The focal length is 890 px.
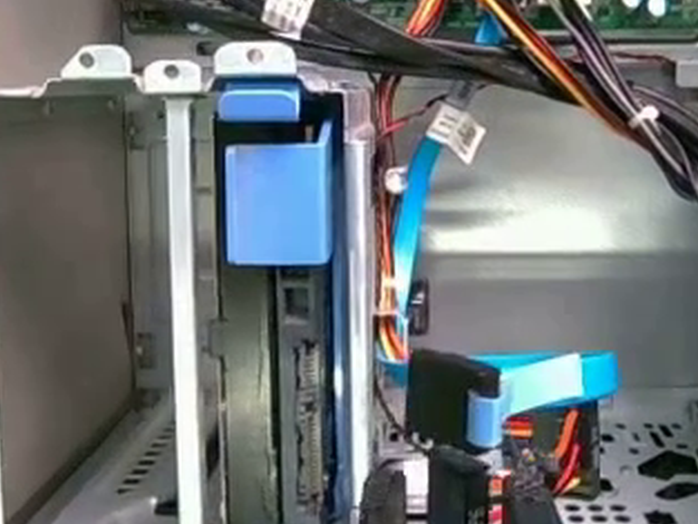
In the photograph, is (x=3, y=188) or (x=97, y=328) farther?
(x=97, y=328)

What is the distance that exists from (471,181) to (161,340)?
137 mm

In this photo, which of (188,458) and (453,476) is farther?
(188,458)

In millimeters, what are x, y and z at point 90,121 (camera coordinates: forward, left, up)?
(309, 90, 49)

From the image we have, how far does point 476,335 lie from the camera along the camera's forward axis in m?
0.352

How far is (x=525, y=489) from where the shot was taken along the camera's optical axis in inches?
5.97

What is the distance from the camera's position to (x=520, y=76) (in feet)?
0.865

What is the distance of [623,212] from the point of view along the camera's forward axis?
33.9 cm

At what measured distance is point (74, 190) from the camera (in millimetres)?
294

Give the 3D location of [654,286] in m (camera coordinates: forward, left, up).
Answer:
(0.343, -0.120, -0.010)

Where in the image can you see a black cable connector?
[453, 404]

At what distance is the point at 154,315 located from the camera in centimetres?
35.7

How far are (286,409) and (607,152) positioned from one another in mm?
189

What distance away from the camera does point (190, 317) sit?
20.0 cm

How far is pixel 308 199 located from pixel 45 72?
0.113 metres

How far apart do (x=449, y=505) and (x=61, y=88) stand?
12.1cm

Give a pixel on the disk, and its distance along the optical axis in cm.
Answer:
(275,333), 20.2 cm

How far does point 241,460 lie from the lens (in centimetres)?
20.7

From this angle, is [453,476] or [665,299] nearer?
[453,476]
